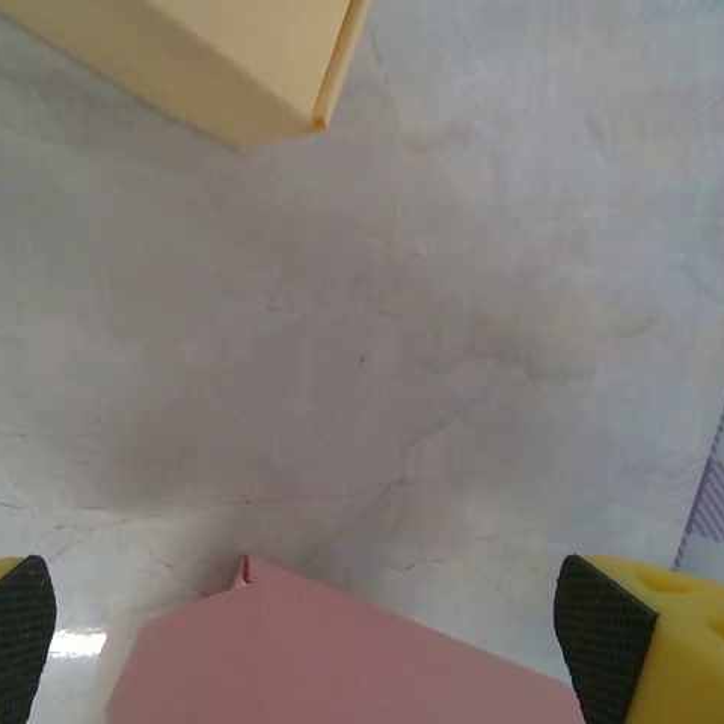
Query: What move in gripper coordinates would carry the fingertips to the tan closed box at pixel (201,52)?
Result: Shift 26 millimeters to the left, 78 millimeters up and 110 millimeters forward.
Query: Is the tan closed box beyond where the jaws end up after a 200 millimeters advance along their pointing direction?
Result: No
